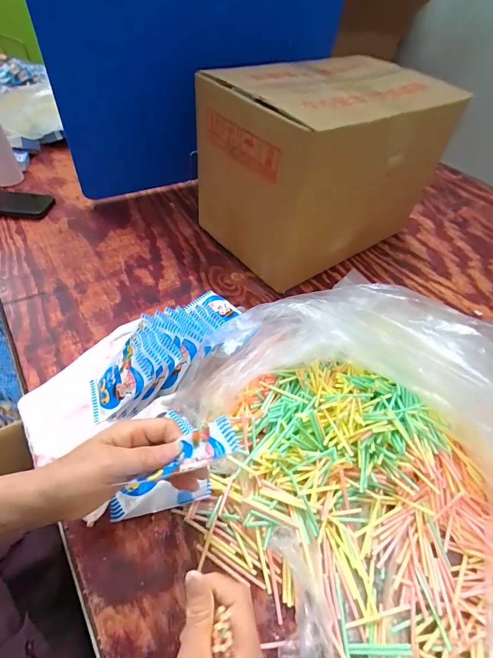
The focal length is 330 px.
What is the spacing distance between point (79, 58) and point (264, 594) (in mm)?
680

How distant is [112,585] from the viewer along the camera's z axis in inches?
12.50

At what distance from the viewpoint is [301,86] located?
0.476m

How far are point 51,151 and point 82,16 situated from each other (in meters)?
0.562

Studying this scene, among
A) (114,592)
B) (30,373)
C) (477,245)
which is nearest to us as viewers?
(114,592)

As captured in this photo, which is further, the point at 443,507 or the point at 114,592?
the point at 443,507

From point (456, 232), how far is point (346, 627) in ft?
2.578

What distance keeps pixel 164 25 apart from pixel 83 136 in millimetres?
425

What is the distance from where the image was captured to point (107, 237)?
0.645 meters

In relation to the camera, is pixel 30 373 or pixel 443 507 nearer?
pixel 443 507

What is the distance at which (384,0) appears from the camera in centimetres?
69.3

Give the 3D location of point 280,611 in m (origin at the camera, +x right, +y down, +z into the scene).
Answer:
(0.032, 0.265, 0.311)

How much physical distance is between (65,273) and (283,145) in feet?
1.353

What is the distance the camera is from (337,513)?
359 mm

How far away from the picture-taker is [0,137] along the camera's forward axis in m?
0.673

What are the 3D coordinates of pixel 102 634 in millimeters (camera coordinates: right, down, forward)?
(-128, 272, 295)

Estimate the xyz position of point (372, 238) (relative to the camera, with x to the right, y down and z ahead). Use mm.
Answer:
(255, -183, 673)

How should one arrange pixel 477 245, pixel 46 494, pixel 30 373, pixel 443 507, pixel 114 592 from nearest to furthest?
pixel 46 494, pixel 114 592, pixel 443 507, pixel 30 373, pixel 477 245

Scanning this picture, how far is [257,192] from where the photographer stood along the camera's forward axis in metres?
0.524

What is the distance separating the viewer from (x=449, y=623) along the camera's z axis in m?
0.313

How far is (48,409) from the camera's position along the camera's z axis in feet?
1.365

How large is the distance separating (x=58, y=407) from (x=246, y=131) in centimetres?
45.1

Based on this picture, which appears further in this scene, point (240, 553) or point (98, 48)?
point (98, 48)
